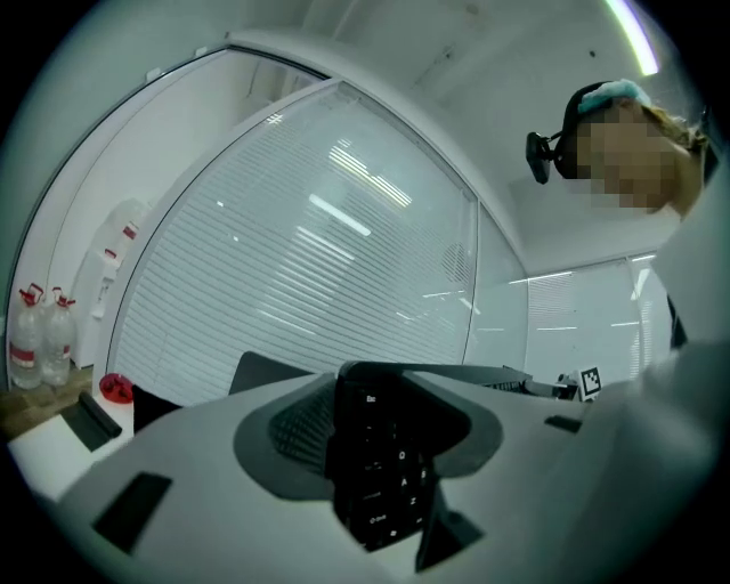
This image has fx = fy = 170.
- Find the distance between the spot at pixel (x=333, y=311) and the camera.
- It's 48.2 centimeters away.
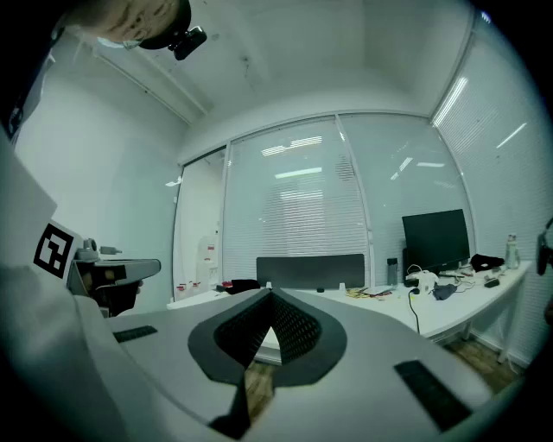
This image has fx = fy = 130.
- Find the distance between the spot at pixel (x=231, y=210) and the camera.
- It's 121.3 centimeters away.
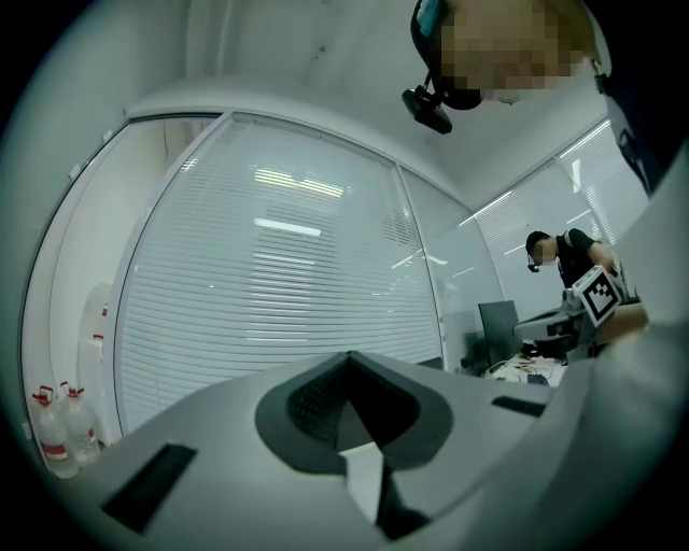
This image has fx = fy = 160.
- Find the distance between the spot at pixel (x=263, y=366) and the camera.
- It's 37.9 centimeters away.
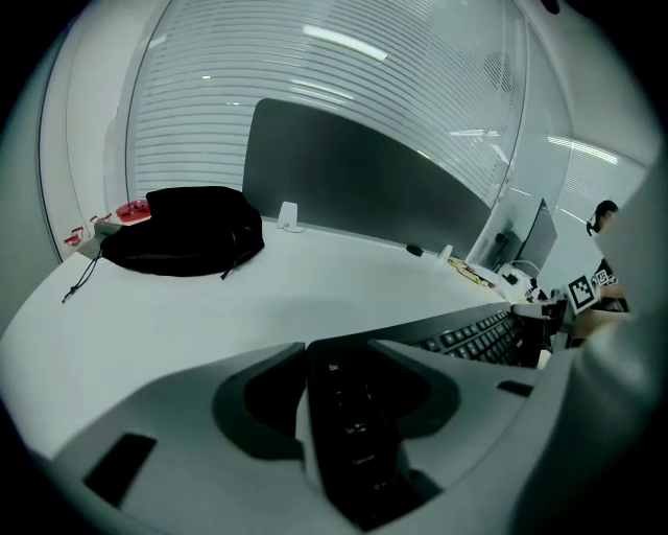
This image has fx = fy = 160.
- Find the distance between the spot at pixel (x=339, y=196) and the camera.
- It's 33.3 centimeters away.
